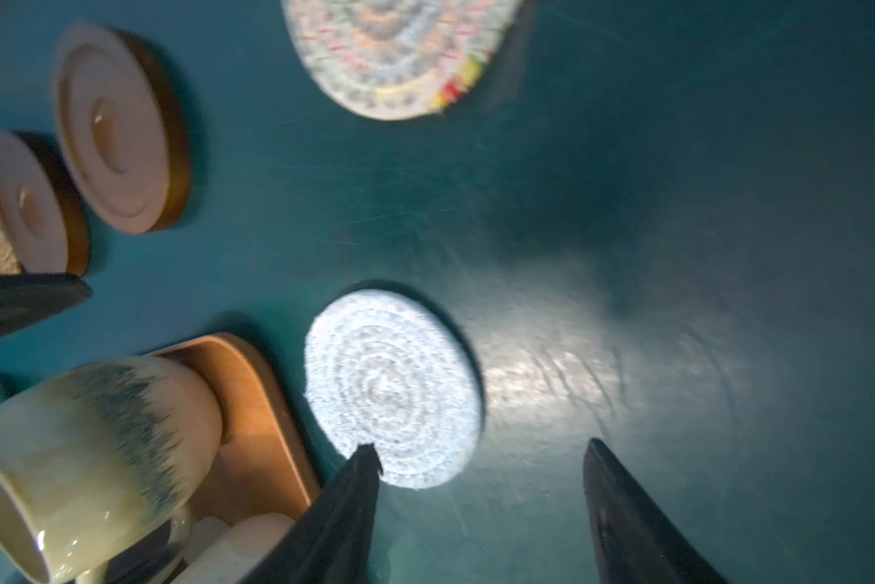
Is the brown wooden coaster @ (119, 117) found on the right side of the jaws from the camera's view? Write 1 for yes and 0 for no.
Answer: 0
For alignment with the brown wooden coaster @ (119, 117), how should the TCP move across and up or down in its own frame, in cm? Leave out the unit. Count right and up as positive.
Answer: [-20.2, 7.6]
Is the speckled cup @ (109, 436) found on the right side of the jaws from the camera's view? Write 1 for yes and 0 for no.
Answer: 0
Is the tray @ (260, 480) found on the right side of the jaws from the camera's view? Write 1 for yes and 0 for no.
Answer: 0
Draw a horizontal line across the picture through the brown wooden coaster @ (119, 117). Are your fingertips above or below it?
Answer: below
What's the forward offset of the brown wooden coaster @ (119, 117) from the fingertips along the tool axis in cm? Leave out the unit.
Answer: 14.8
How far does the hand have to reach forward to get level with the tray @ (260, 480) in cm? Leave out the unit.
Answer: 8.9
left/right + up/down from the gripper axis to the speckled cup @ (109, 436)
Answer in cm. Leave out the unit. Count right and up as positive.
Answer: [-18.6, -6.0]
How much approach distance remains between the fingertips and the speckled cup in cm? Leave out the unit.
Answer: 5.6
